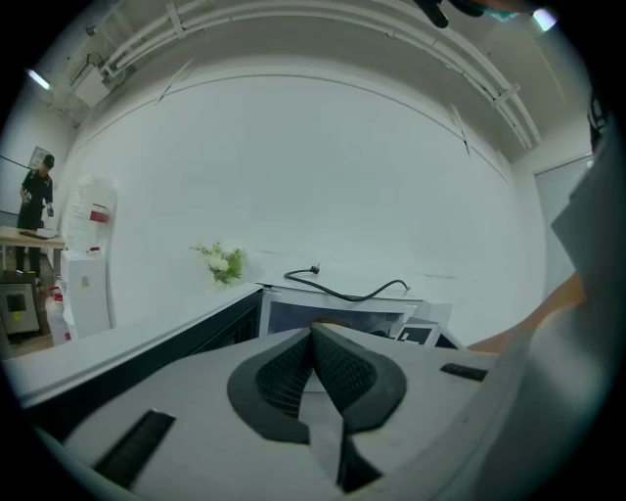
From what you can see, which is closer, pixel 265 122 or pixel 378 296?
pixel 378 296

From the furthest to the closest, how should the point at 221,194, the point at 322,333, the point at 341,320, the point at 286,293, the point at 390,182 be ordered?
the point at 390,182 → the point at 221,194 → the point at 341,320 → the point at 286,293 → the point at 322,333

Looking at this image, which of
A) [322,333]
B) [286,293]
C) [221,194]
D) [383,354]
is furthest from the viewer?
[221,194]

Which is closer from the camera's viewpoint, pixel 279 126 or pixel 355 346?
pixel 355 346

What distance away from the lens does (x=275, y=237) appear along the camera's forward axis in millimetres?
582

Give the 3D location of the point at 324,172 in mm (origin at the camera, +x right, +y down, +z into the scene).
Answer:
(45, -344, 614)

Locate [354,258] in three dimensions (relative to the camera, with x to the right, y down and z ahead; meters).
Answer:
(0.169, 0.039, 0.606)

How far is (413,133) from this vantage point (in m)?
0.682

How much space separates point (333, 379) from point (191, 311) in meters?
0.121

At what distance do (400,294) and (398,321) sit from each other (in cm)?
6.6

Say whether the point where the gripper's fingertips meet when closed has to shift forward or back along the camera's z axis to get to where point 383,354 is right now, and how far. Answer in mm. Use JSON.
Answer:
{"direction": "back", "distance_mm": 49}

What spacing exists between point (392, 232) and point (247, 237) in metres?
0.634

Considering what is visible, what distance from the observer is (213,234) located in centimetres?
56.1

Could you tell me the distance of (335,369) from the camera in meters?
0.074

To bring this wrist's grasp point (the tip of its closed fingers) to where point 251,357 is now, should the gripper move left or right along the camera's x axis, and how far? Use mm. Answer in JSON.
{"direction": "left", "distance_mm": 40}

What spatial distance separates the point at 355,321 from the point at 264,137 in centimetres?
89.0

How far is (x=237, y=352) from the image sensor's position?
0.215 ft

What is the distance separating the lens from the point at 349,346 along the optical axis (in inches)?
2.81

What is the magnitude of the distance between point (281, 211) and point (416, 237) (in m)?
0.645

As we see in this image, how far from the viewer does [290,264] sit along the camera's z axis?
1.908 feet

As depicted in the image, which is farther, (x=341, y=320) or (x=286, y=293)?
(x=341, y=320)

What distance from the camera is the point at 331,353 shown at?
0.080 metres

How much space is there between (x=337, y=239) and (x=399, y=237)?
301mm

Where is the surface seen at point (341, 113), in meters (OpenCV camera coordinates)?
(0.153, -0.754, 0.642)

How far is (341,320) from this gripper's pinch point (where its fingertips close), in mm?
445

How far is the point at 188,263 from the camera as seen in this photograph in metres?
0.541

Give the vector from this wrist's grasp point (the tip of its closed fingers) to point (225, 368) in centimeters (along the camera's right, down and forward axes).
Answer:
(-4.8, 0.0, -6.0)
